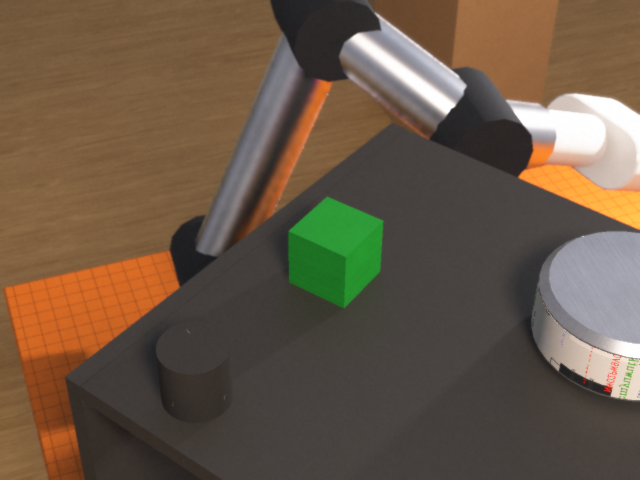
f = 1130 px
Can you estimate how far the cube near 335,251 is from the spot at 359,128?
237.8 centimetres.

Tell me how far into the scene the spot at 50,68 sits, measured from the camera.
309.3 centimetres.

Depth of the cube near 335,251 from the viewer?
53.1 centimetres.

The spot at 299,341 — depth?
53.2 centimetres.

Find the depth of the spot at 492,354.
52.7 centimetres.

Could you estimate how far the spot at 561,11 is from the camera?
337.5 centimetres.

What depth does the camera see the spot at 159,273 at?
116.7 centimetres.

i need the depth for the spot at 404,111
84.9 centimetres.

